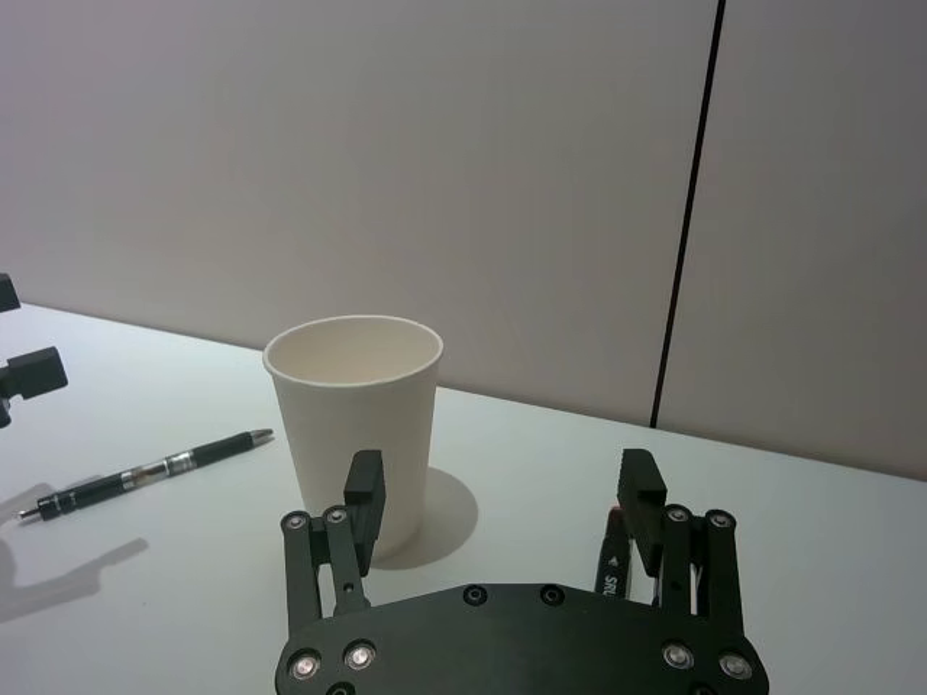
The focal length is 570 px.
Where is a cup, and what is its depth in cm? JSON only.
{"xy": [355, 436], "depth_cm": 26.2}
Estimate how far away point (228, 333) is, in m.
0.568
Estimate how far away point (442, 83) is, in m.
0.396
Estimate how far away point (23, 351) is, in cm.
53.9
